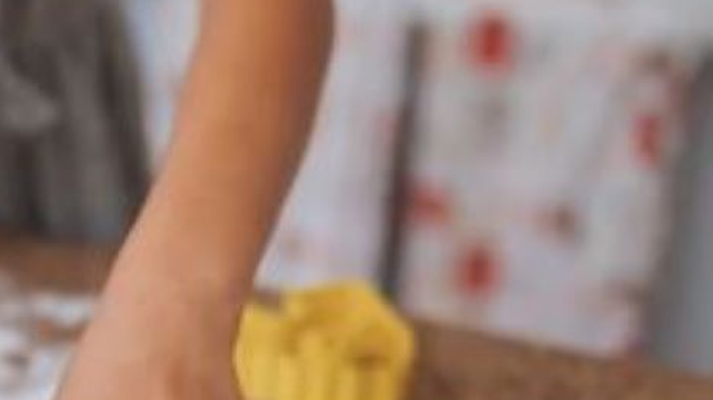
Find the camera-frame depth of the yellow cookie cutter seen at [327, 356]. 43.9 inches.
